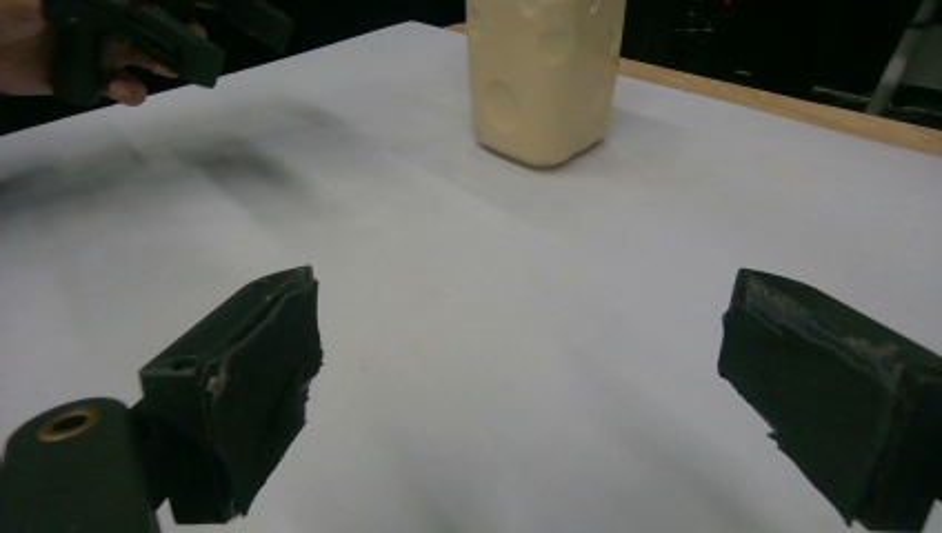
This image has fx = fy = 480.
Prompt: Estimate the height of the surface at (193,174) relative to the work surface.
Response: 0.000m

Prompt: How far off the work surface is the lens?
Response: 0.173m

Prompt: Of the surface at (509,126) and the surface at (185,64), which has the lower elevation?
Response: the surface at (509,126)

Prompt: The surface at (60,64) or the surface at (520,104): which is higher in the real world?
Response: the surface at (60,64)

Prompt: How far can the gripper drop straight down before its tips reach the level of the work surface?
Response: 0.094m

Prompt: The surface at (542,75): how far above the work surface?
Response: 0.068m

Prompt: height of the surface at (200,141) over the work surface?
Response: 0.000m

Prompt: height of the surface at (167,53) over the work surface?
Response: 0.103m

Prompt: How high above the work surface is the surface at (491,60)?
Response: 0.069m

